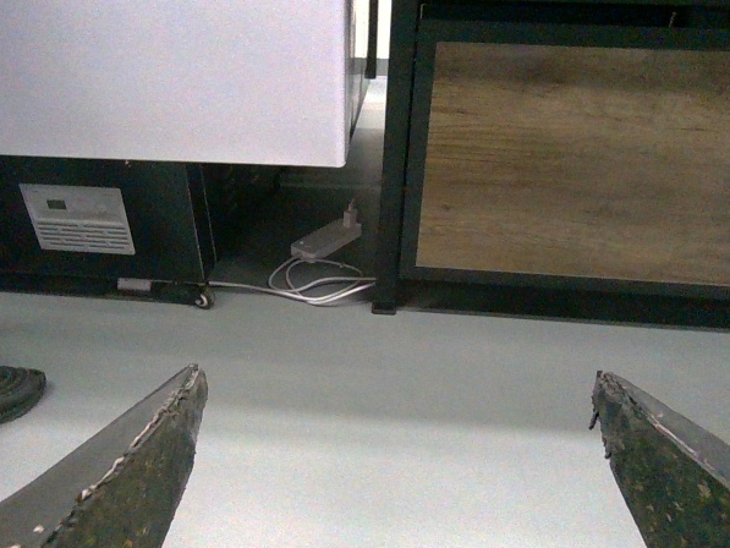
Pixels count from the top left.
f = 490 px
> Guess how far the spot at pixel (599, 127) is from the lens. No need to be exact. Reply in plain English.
Looking through the camera, the spot at pixel (599, 127) is about 79 cm away.
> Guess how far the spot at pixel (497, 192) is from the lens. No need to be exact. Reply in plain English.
Looking through the camera, the spot at pixel (497, 192) is about 85 cm away.
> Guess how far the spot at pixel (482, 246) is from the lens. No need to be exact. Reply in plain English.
Looking through the camera, the spot at pixel (482, 246) is about 91 cm away.
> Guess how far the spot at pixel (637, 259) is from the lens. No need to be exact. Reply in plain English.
Looking through the camera, the spot at pixel (637, 259) is about 91 cm away.
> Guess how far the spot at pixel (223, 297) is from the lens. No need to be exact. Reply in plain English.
Looking through the camera, the spot at pixel (223, 297) is about 106 cm away.
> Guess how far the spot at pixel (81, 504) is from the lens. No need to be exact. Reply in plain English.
Looking through the camera, the spot at pixel (81, 504) is about 6 cm away.
